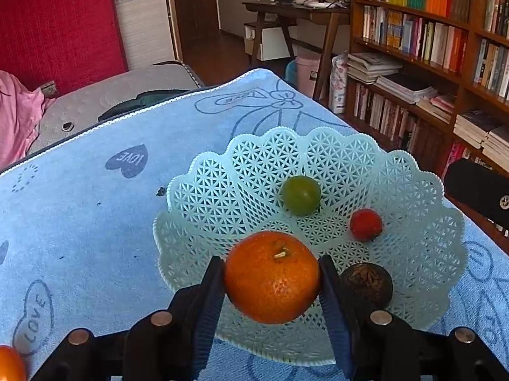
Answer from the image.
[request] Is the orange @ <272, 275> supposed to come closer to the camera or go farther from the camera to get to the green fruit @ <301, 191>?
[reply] farther
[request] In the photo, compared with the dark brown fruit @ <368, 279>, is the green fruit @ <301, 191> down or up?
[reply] up
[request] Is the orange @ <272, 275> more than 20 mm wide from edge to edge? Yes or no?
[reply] Yes.
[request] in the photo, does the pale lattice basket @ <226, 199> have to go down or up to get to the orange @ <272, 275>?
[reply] down
